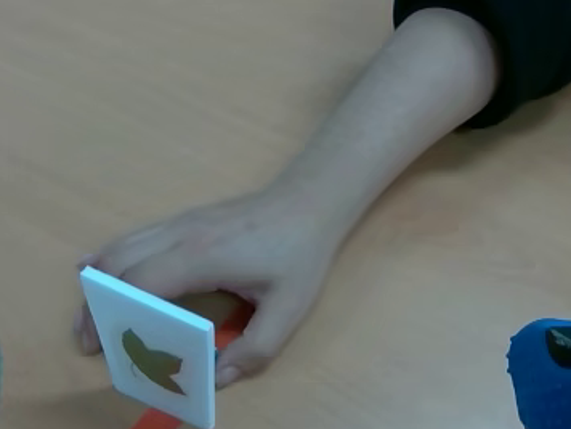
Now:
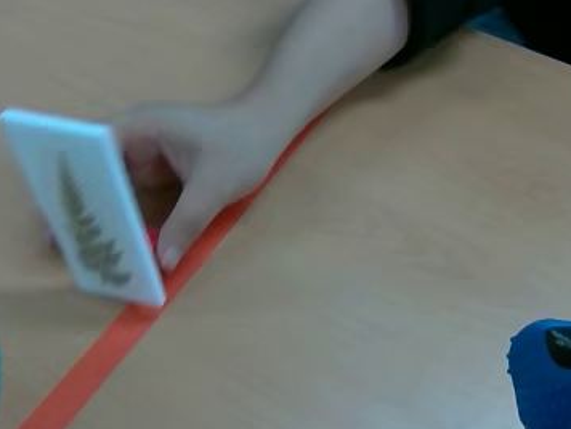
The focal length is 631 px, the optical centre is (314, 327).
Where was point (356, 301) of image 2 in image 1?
[462, 315]
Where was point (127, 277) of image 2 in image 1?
moved
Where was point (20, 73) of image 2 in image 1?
[129, 87]
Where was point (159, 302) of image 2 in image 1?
moved
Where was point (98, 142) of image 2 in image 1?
moved
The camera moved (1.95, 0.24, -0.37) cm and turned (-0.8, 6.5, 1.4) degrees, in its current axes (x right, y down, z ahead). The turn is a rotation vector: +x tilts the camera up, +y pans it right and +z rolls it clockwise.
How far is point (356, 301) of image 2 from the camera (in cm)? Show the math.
Match in image 1: (462, 315)
Lens distortion: small
With the camera's turn undone = (462, 315) rotated by (0.8, -6.5, -1.4) degrees = (388, 304)
Disparity in x = 388 - 356 = 32 px
Pixels from centre = 388 - 314 = 74 px
Depth = (focal length * move right - pixels from centre * move ahead) / disparity = (631 * 1.95 - 74 * (-0.37)) / 32 = (1230.45 - (-27.38)) / 32 = 1257.83 / 32 = 39.3 cm
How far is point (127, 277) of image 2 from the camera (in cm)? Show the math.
Match in image 1: it moved, so can't triangulate
Depth ~ 35.3 cm
